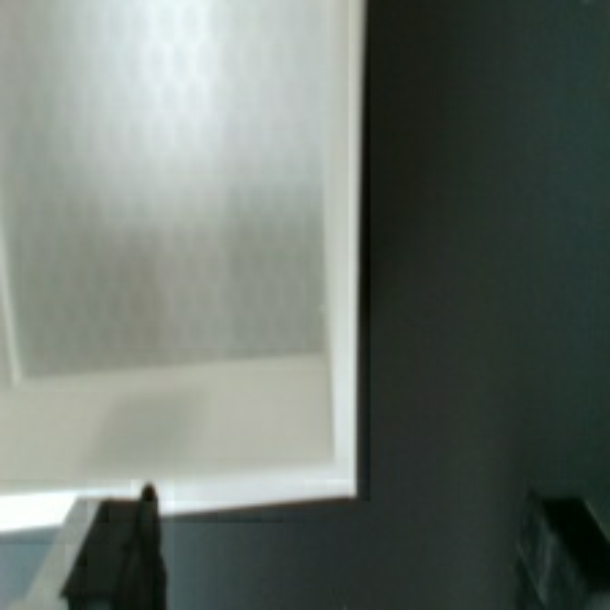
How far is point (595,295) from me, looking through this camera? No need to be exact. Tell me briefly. From the lens, point (595,295) is about 14cm away.
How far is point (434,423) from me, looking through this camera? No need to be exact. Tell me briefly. From the lens, point (434,423) is about 15cm away.
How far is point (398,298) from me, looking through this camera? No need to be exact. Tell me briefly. From the lens, point (398,298) is about 14cm away.
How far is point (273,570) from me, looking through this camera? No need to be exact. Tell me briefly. From the lens, point (273,570) is about 15cm away.
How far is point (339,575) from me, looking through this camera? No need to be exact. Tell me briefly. From the lens, point (339,575) is about 15cm away.
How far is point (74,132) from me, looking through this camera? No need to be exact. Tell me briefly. From the lens, point (74,132) is about 12cm away.
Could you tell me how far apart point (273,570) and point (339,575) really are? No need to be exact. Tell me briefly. The distance separating point (273,570) and point (339,575) is roughly 2cm.
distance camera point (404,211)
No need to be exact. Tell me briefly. The z-distance from the camera to point (404,211) is 13cm.
